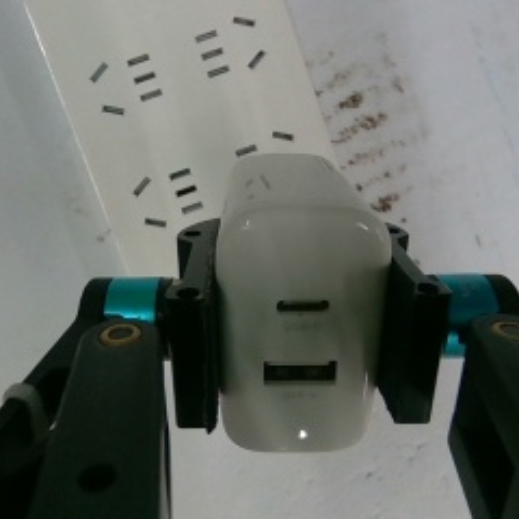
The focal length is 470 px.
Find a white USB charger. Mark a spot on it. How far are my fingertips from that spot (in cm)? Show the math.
Where the fingertips would meet: pixel (278, 295), depth: about 11.2 cm
White USB charger: pixel (301, 357), depth: about 9.2 cm
Forward = object depth - fingertip depth = 9.2 - 11.2 = -2.0 cm
Right of the fingertips: about 0.3 cm
Down from the fingertips: about 1.1 cm
Straight-line distance = sqrt(forward^2 + right^2 + down^2) = sqrt((-2.0)^2 + 0.3^2 + 1.1^2) = 2.3 cm
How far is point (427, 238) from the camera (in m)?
0.20
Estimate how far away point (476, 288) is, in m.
0.09
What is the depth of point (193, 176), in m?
0.17
